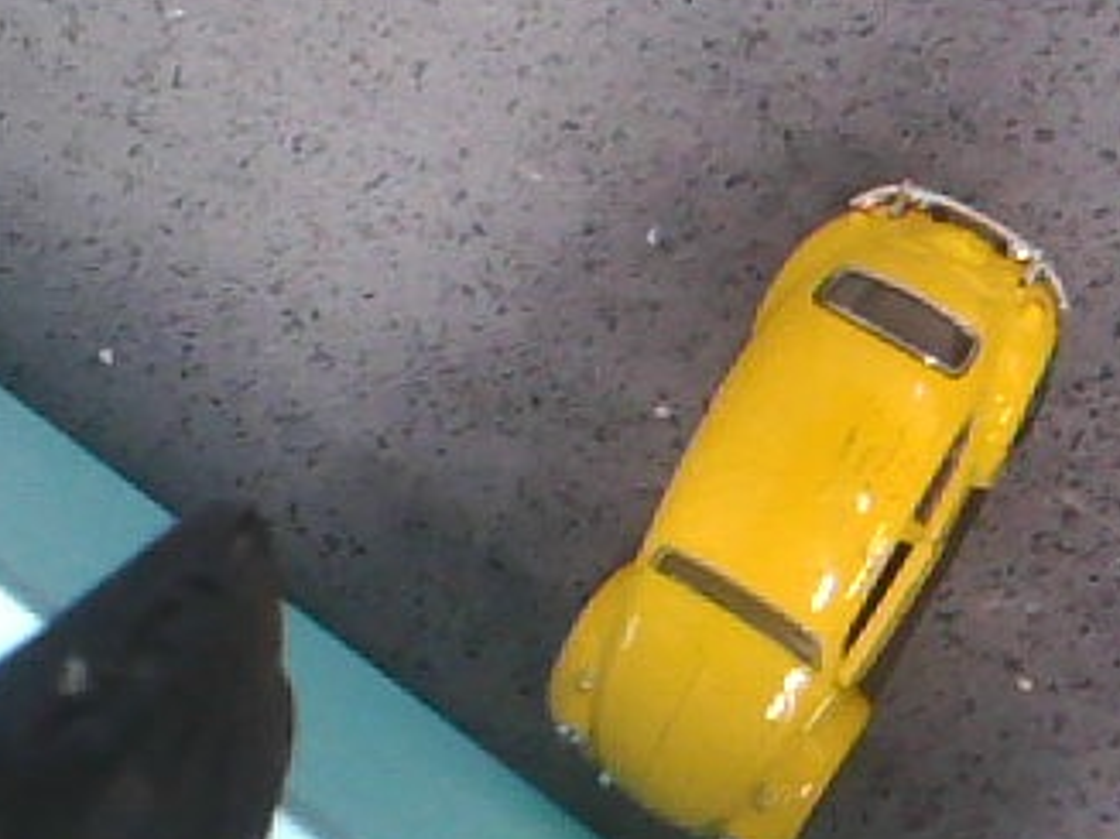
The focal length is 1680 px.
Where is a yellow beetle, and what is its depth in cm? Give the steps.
Location: (717, 662)
Endpoints: (643, 807), (986, 217)
Size in the image = sqrt((986 - 643)**2 + (807 - 217)**2) = 682 px
True size ~ 10.8 cm
Distance = focal length * true size / size in the image = 1680 * 10.8 / 682 = 26.6 cm
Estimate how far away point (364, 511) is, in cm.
30.1
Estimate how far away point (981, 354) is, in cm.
25.6
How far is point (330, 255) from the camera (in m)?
0.31
